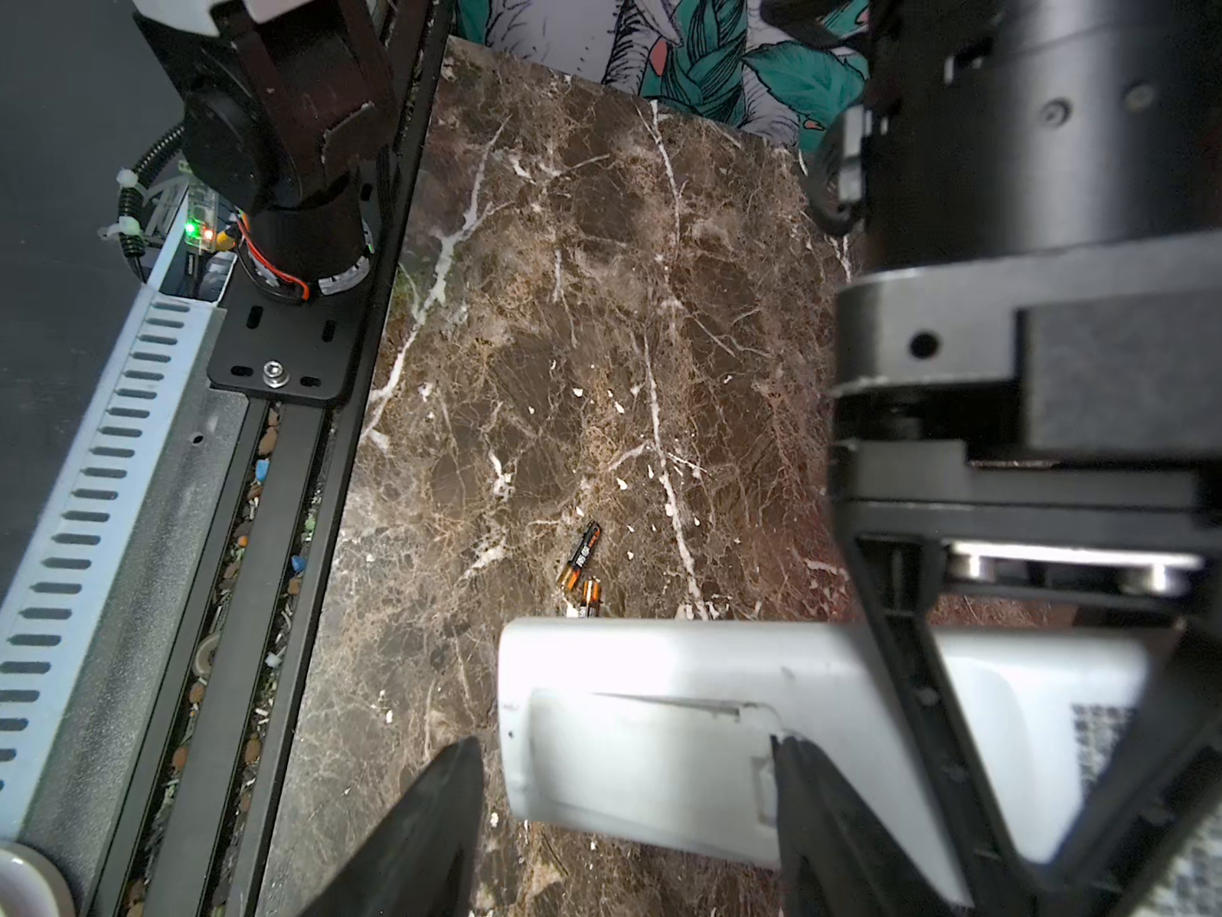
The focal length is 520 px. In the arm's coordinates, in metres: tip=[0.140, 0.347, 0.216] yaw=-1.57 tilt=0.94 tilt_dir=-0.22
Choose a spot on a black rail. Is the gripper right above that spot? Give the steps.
Black rail: pixel (294, 492)
Spot straight below the gripper: (582, 763)
Gap right in the picture ≈ -0.129 m
Gap up in the picture ≈ 0.121 m
Picture right, in the arm's axes = (cos(yaw), sin(yaw)) = (cos(-1.57), sin(-1.57)) = (0.001, -1.000)
Picture up, in the arm's axes = (-sin(yaw), cos(yaw)) = (1.000, 0.001)
Move = gap right × picture right + gap up × picture up = -0.129 × (0.001, -1.000) + 0.121 × (1.000, 0.001) = (0.121, 0.129) m
New position = tip + move = (0.140, 0.347) + (0.121, 0.129) = (0.261, 0.476) m
Length of the move = √(0.121² + 0.129²) = 0.177 m
Lined up (within 0.02 m)? 0.177 ≥ 0.02, so no
